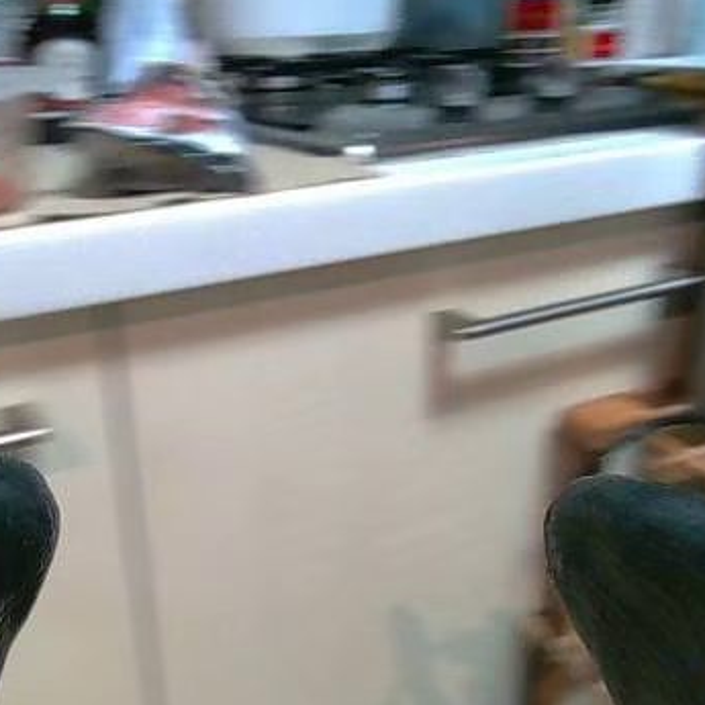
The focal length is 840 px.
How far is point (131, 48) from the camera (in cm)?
76.8
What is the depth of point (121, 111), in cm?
39.9
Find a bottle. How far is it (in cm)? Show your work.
Position in the image: (62, 45)
Opposite edges: (31, 19), (97, 19)
Size in the image = 97 - 31 = 66 px
Real size ~ 5.7 cm
Distance = focal length * real size / size in the image = 840 * 5.7 / 66 = 72.5 cm
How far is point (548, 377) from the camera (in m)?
0.518
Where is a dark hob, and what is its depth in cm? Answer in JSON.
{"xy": [393, 103], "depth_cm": 53.0}
